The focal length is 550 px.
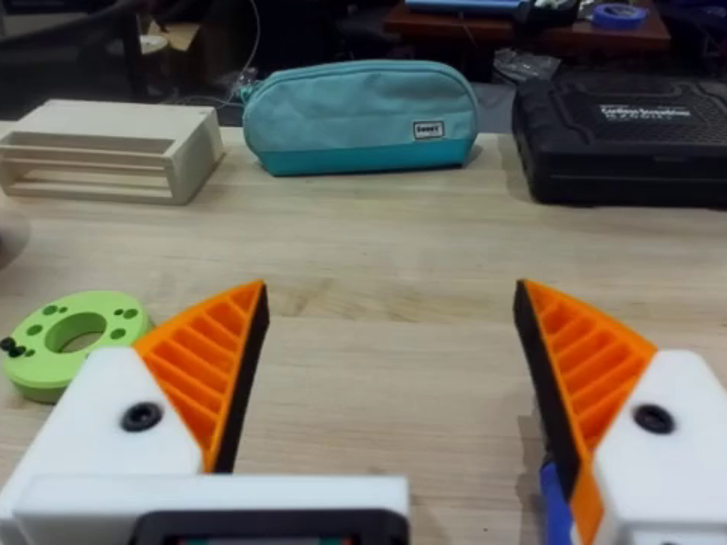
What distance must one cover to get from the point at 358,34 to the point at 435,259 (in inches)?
87.18

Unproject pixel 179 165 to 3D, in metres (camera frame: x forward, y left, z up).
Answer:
(0.510, 0.167, 0.097)

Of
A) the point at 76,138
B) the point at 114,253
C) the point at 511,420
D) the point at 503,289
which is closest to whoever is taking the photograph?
the point at 511,420

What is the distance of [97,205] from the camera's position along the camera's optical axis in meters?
0.531

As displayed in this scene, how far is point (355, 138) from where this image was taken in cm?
54.9

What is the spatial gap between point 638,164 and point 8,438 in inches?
20.18

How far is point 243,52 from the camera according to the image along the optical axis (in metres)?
3.180

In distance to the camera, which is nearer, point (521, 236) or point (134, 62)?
point (521, 236)

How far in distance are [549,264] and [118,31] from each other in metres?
1.077

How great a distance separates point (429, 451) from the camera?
12.51 inches

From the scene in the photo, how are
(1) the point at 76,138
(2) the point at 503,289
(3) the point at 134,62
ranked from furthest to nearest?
1. (3) the point at 134,62
2. (1) the point at 76,138
3. (2) the point at 503,289

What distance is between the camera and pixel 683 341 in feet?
1.236

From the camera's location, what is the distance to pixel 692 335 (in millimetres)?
380

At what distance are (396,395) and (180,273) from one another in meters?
0.209

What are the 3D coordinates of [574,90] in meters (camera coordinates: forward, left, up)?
(0.566, -0.220, 0.190)

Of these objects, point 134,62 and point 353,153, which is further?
point 134,62

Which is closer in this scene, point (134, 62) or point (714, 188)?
point (714, 188)

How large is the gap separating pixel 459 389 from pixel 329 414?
0.274 ft

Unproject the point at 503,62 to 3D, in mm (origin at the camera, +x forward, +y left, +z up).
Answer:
(1446, -371, 557)

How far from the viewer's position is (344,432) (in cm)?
33.1

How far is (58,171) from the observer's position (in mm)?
544

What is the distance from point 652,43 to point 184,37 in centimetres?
243.0

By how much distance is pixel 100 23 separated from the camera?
3.654ft
